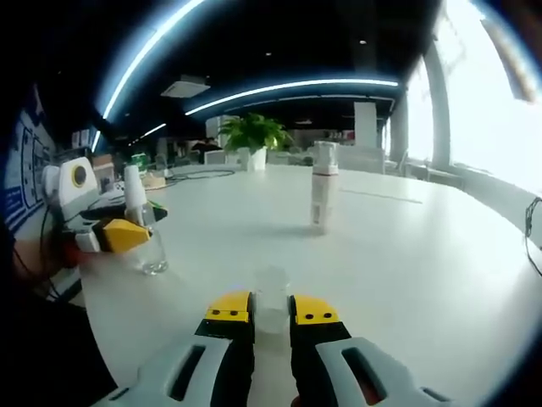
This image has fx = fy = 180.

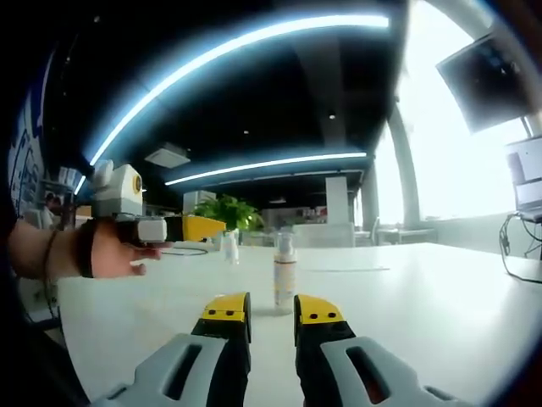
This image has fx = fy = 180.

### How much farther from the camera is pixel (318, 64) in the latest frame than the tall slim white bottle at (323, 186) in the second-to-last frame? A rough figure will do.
146 cm.

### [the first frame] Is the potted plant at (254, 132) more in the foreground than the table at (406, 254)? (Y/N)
N.

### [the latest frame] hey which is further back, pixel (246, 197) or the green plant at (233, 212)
Pixel (246, 197).

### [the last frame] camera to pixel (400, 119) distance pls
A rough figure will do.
193 cm.

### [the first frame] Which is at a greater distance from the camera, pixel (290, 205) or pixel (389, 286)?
Pixel (290, 205).

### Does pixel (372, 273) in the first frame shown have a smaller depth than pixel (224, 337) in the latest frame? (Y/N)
N.

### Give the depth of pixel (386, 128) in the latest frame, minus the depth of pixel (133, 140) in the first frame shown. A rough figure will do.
-123 cm.

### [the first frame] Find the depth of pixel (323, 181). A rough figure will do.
21 cm.

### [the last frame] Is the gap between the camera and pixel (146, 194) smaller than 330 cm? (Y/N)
N.

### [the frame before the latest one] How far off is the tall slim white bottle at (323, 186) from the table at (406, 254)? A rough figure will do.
14 cm.

